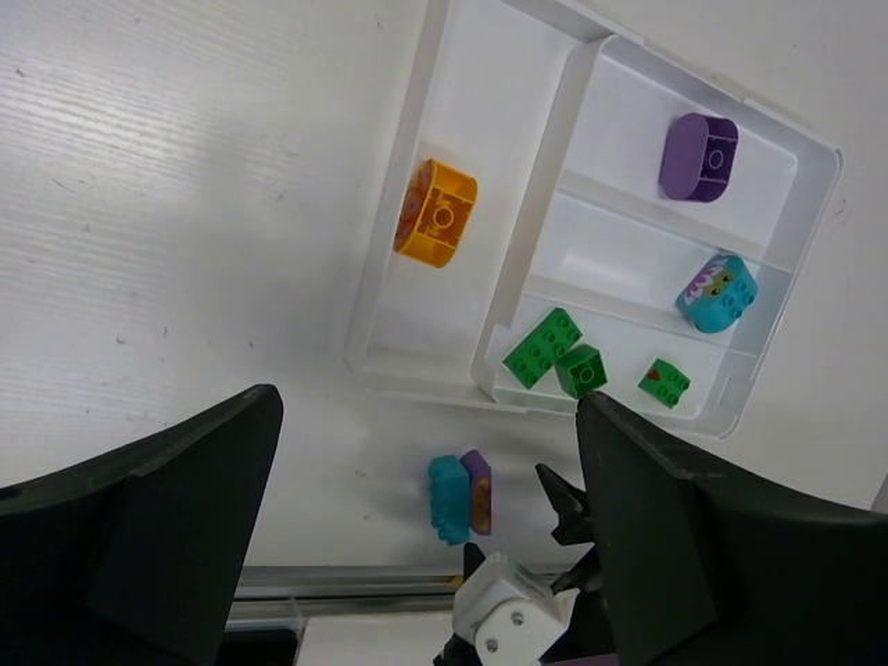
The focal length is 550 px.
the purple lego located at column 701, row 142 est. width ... 4.9 cm
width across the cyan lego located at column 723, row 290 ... 5.9 cm
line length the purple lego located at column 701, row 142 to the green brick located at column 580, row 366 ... 18.9 cm
